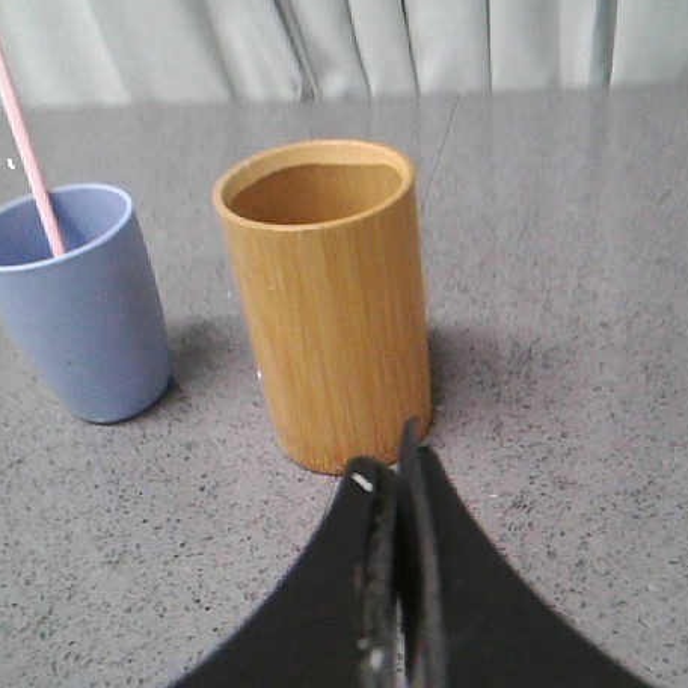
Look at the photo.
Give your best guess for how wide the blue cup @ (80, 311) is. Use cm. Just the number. 7.1
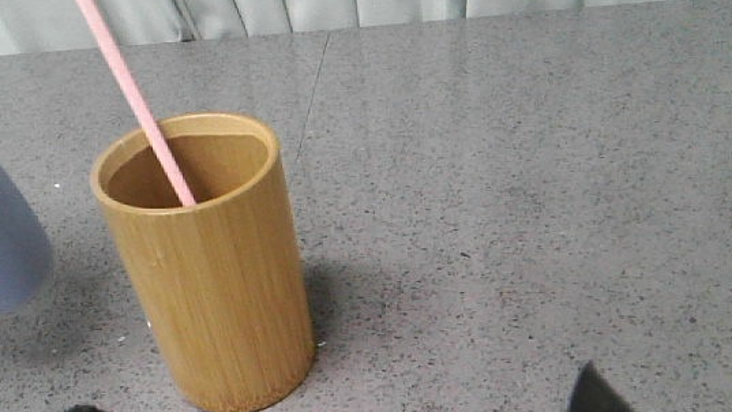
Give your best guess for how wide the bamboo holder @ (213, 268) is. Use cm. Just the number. 7.6
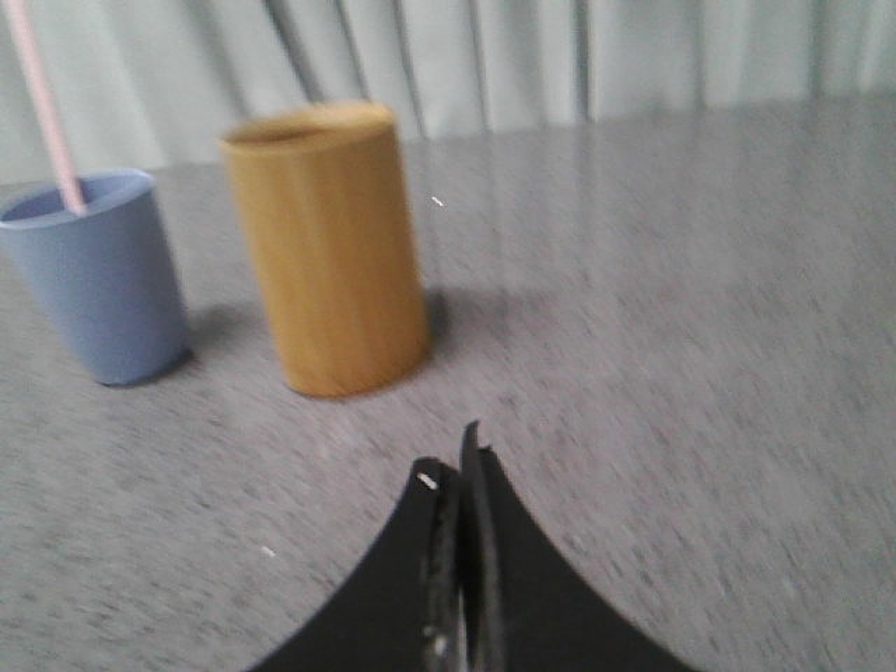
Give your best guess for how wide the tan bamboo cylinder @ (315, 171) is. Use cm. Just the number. 7.5
